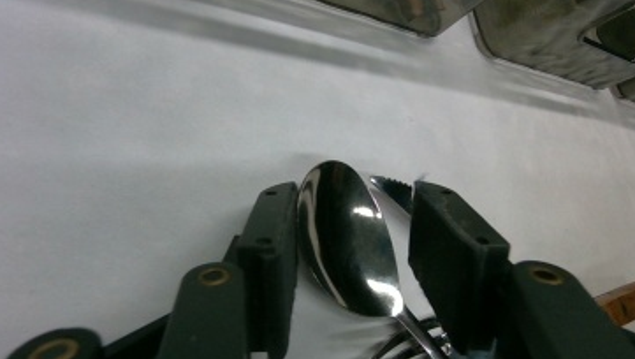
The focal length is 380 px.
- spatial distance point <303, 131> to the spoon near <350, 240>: 46 mm
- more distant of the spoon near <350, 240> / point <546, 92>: point <546, 92>
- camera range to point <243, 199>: 107 mm
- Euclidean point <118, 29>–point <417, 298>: 118 mm
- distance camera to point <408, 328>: 121 mm
